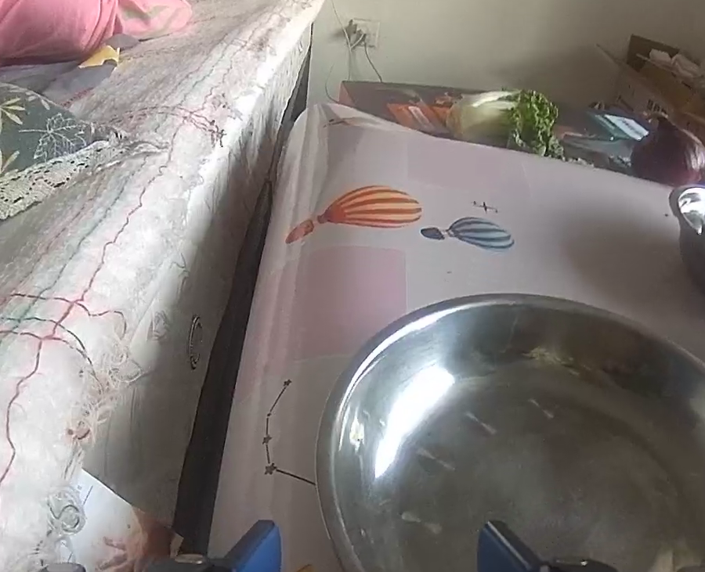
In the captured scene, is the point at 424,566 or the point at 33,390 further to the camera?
the point at 424,566

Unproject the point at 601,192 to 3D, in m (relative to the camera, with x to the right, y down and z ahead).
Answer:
(0.215, -0.089, 0.477)

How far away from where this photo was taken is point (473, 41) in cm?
176.9

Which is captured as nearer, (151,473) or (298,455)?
(298,455)

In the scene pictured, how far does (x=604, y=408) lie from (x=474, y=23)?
5.823ft

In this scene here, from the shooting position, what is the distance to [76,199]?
0.851 feet

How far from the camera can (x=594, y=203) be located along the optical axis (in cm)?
45.7

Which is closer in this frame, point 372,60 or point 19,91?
point 19,91

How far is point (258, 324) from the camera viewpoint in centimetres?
33.1

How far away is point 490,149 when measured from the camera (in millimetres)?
521

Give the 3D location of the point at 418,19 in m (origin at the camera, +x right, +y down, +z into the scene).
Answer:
(0.198, -0.869, 1.734)

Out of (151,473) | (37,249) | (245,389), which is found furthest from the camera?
(151,473)

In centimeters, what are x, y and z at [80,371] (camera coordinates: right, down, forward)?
(-8.8, 2.4, 17.3)

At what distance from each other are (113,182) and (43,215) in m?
0.041

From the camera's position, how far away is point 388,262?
345mm

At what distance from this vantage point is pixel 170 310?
38.5cm

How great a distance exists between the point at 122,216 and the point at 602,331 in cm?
22.4

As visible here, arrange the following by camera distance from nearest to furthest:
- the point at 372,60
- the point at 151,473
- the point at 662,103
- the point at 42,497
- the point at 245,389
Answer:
the point at 42,497 < the point at 245,389 < the point at 151,473 < the point at 662,103 < the point at 372,60

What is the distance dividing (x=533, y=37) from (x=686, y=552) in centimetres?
188.1

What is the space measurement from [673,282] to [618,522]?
0.226 m

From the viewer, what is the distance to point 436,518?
0.648ft

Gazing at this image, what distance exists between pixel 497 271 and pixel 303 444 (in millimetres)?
176

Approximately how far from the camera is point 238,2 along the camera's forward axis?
897 mm
